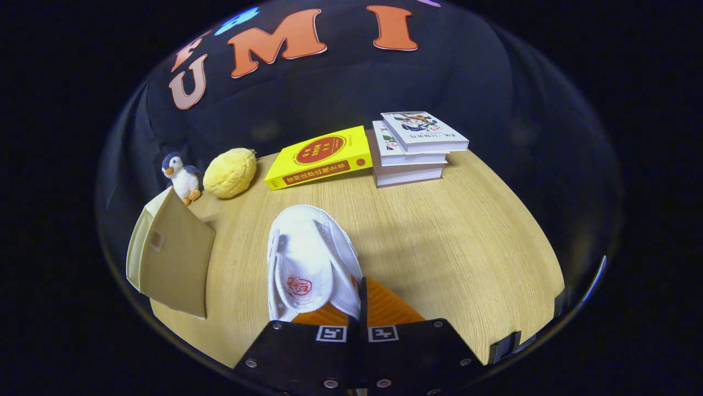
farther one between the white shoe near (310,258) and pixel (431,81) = pixel (431,81)
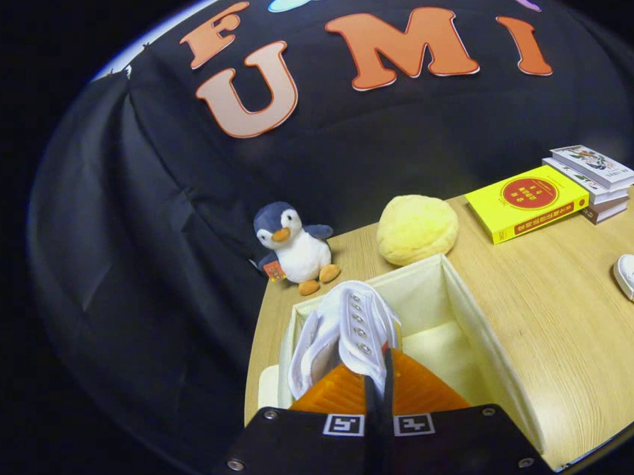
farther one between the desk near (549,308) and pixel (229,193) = pixel (229,193)
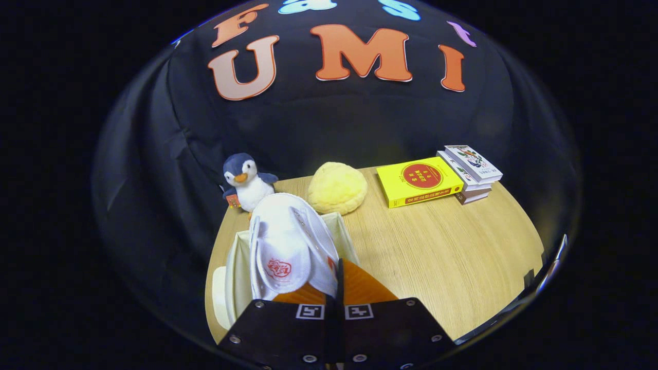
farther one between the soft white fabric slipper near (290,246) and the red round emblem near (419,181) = the red round emblem
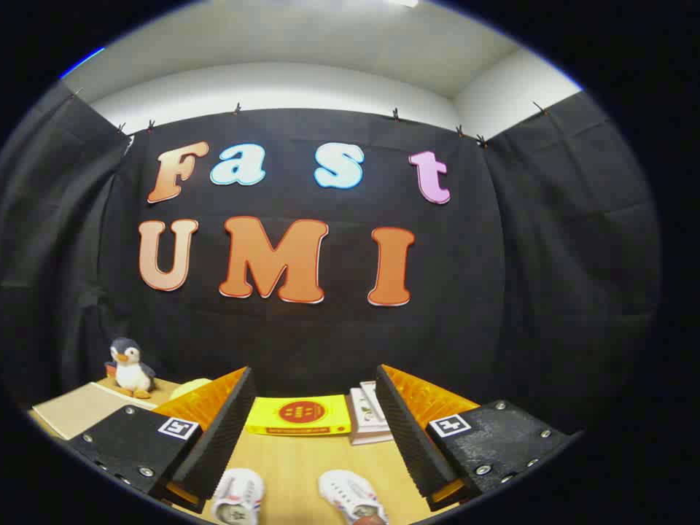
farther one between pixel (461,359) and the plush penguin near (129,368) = pixel (461,359)
